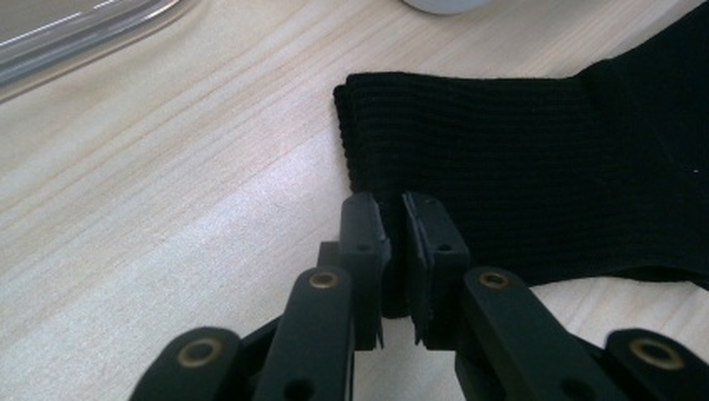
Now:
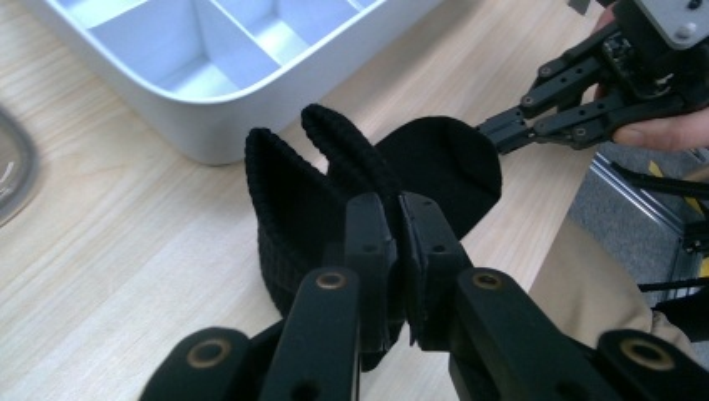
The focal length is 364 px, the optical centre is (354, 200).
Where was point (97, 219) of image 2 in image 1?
[271, 51]
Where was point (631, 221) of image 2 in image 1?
out of view
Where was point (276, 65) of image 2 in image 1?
out of view
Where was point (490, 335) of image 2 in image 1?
on the gripper
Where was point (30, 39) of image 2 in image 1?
out of view
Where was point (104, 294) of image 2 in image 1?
[272, 153]
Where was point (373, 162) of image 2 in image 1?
moved
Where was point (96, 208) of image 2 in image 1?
[270, 36]
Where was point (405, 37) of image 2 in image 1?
out of view
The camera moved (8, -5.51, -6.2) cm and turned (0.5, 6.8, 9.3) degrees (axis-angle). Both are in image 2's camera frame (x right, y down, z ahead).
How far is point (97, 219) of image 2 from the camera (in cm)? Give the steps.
In image 1: (271, 51)
Lens distortion: small
With the camera's turn undone = (271, 51) rotated by (-0.5, -6.8, -9.3) degrees = (201, 68)
Shift in y = 68 - 219 = -151 px
Pixels from centre = 68 - 200 = -132 px
Depth = (focal length * move down - pixels from centre * move ahead) / shift = (364 * (-5.51) - (-132) * (-6.2)) / (-151) = (-2005.64 - 818.4) / (-151) = -2824.04 / (-151) = 18.7 cm
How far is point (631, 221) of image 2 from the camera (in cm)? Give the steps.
In image 1: out of view, so can't triangulate
Depth by eye: about 105.4 cm
